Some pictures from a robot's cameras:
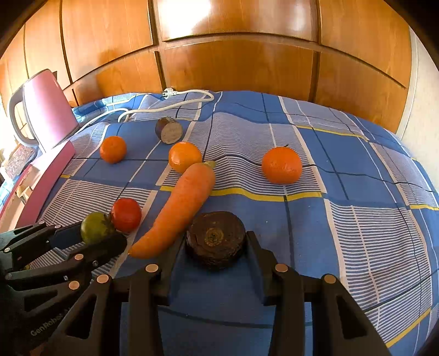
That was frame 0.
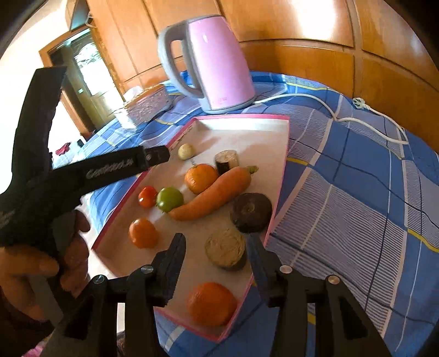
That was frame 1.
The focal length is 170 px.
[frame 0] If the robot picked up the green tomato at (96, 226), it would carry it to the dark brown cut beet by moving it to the right in the frame.
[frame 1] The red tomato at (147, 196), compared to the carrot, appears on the left side in the image.
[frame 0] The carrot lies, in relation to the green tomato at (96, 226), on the right side of it in the image.
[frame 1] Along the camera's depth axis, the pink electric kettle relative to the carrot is farther.
